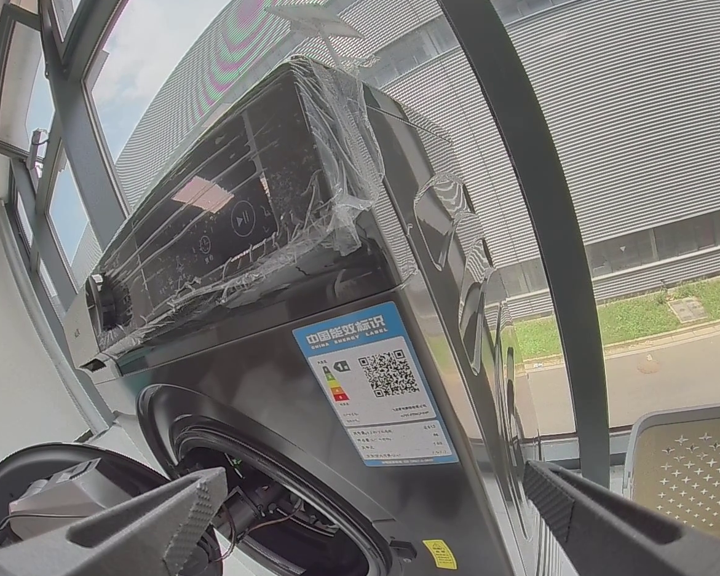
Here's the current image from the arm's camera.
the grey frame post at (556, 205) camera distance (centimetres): 43.3
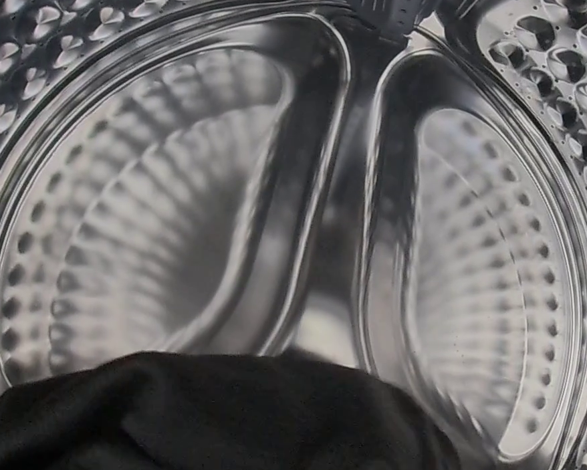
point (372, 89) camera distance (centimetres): 23.1
